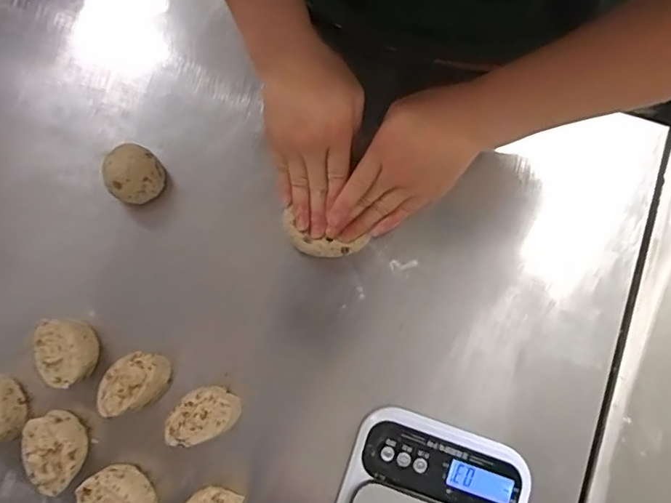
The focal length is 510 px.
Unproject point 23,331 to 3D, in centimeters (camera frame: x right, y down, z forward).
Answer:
(-29.1, 7.4, 46.9)

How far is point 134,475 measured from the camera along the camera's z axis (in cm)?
42.2

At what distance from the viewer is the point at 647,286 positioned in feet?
1.547

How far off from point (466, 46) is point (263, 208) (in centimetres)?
24.2

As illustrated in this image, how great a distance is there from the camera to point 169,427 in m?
0.413

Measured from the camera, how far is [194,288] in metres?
0.512

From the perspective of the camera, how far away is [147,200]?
474 mm

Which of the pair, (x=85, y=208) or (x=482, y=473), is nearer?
(x=482, y=473)

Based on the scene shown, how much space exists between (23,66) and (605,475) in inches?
26.08

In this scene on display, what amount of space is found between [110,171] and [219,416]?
0.227 m

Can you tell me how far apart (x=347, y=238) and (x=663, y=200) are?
298 mm

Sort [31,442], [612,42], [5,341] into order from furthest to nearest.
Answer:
[5,341] > [31,442] > [612,42]

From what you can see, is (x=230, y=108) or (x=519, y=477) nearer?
(x=519, y=477)

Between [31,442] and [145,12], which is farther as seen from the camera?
[145,12]

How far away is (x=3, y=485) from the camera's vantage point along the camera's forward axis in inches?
17.11

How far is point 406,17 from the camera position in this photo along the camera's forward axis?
16.96 inches

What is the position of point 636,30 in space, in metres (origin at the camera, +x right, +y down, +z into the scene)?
(0.192, -0.141, 0.334)

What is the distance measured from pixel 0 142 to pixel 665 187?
636 mm

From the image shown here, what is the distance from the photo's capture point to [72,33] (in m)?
0.507

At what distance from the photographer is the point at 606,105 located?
14.18 inches

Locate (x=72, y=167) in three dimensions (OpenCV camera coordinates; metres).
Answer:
(-0.256, -0.082, 0.490)

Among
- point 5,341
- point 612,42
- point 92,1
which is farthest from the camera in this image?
point 92,1

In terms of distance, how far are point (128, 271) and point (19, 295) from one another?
4.06 inches
